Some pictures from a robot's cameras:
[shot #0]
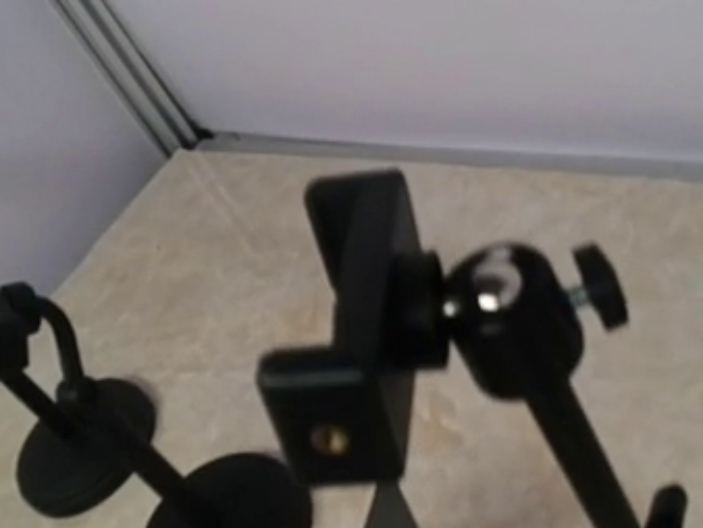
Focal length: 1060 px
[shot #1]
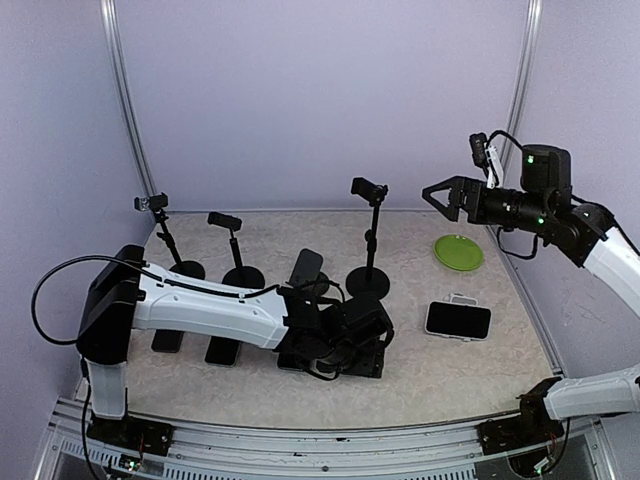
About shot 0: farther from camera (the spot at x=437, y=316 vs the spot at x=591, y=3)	The spot at x=591, y=3
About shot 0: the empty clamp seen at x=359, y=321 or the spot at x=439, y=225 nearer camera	The empty clamp seen at x=359, y=321
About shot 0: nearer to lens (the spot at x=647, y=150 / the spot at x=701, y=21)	The spot at x=701, y=21
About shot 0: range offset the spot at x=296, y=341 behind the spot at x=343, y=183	18 in
